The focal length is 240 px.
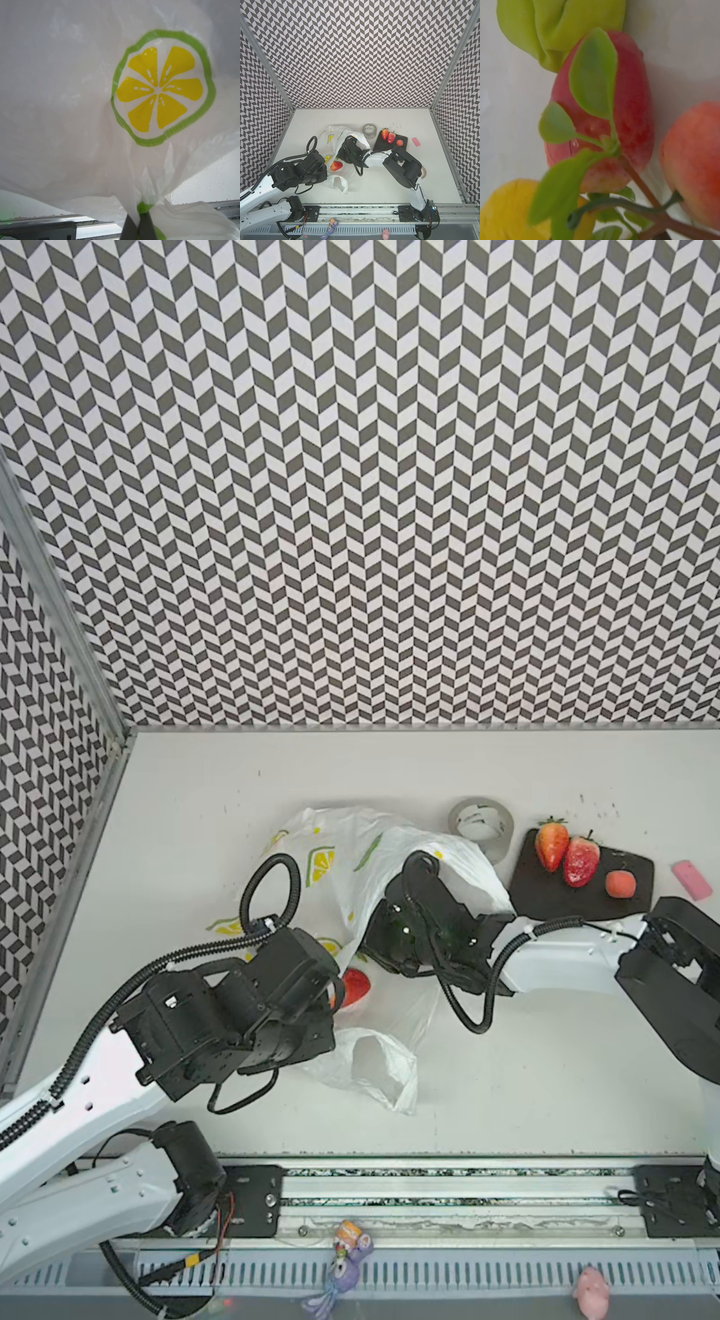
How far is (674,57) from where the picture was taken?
4.19 inches

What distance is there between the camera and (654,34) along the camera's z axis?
11.2 cm

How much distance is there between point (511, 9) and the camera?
0.111 m

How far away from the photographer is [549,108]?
109 mm

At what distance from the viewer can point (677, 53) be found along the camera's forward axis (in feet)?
0.343

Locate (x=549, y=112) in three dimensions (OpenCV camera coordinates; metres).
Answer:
(-0.023, -0.004, 0.108)

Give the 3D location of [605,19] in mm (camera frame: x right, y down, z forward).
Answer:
(3, -45, 109)

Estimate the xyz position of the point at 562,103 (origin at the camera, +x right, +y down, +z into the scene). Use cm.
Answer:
(-1.7, -0.7, 10.4)

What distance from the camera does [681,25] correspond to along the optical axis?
0.100 metres

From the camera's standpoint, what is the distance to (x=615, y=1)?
0.354ft

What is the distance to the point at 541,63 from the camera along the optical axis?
116 mm

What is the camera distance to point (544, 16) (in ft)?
0.337
